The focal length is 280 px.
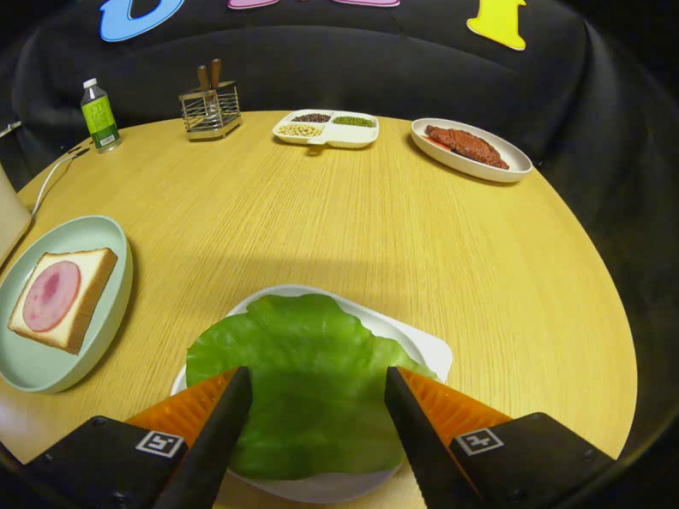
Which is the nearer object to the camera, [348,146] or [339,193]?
[339,193]

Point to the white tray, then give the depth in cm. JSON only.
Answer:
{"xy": [429, 347], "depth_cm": 16.2}

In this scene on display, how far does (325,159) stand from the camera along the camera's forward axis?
354 millimetres

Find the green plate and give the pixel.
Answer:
(48,368)

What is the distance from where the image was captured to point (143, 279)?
19.7 centimetres

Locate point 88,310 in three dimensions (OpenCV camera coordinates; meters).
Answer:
(-0.205, 0.050, 0.158)

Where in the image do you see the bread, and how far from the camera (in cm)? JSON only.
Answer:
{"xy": [87, 286], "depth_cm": 16.1}

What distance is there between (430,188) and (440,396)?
0.273 metres

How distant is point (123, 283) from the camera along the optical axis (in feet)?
0.546

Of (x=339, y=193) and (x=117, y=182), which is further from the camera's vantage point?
(x=117, y=182)

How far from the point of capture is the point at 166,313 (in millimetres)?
176

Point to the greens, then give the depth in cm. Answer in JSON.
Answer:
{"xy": [315, 386], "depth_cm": 12.4}

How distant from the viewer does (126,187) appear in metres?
0.310

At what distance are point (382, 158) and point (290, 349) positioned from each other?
0.319 meters

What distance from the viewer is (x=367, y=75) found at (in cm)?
49.3

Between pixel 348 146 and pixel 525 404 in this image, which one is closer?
pixel 525 404

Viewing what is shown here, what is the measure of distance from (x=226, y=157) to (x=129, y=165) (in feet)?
0.648

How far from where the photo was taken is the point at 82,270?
0.554ft

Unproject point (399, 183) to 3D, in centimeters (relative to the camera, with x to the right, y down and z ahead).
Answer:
(7.1, -9.6, 31.7)

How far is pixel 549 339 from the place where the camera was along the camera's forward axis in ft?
0.560

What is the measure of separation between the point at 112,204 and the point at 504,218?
49.0cm
